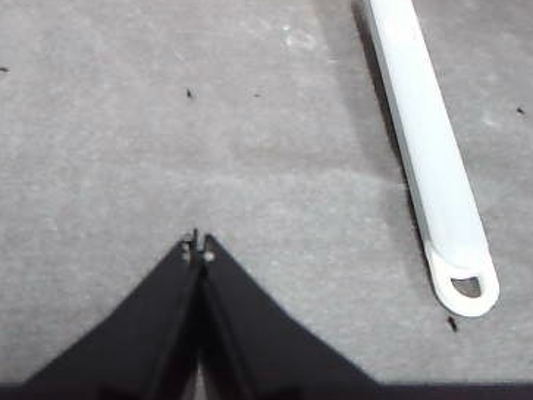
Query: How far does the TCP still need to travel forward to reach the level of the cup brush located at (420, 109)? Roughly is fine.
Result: ~13 centimeters
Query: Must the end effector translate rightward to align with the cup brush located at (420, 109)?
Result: yes
